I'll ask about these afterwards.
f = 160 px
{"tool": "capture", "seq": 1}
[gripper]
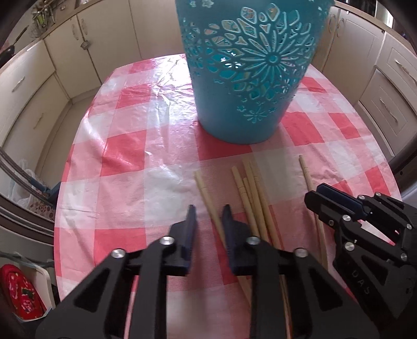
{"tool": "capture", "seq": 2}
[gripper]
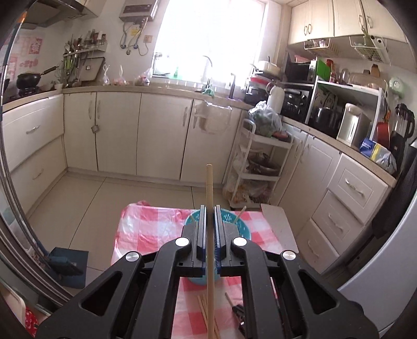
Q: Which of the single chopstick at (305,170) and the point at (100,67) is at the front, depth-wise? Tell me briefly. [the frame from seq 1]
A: Going with the single chopstick at (305,170).
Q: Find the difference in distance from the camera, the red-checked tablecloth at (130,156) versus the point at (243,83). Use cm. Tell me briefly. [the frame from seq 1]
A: Roughly 6.2 cm farther from the camera.
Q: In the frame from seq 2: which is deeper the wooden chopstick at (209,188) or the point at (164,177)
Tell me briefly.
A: That's the point at (164,177).
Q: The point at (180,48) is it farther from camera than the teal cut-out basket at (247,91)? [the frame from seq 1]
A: Yes
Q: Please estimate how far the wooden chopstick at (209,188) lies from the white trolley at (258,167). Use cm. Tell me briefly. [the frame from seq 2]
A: Around 102.7 cm, point to point.
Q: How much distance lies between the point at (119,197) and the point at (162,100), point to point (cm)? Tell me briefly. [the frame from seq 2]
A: Approximately 77.9 cm.
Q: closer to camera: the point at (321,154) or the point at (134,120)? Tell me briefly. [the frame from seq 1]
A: The point at (321,154) is closest.
